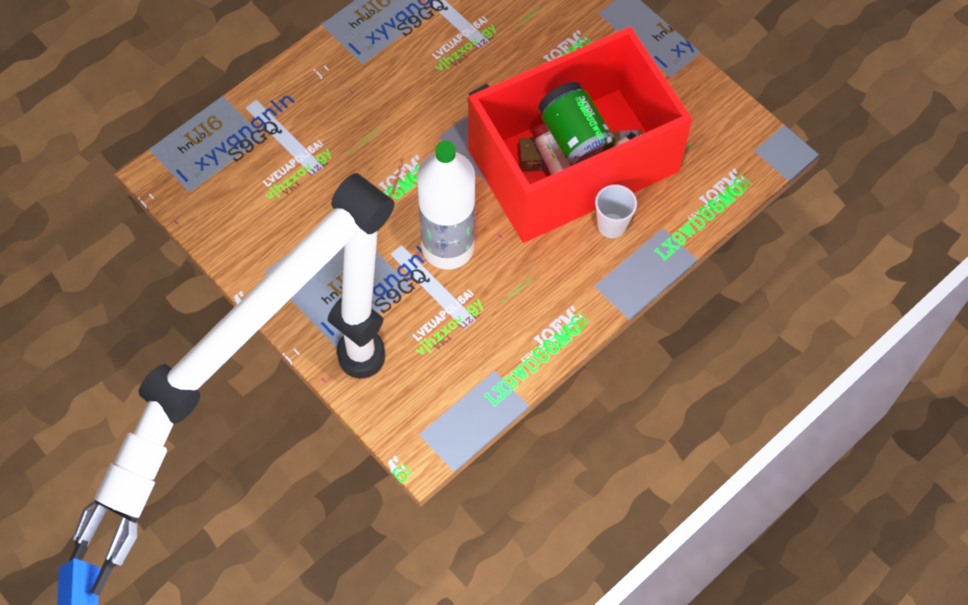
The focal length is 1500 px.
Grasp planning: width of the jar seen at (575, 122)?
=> About 0.3 feet
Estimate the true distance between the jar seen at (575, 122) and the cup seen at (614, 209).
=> About 0.6 feet
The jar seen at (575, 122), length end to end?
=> About 0.4 feet
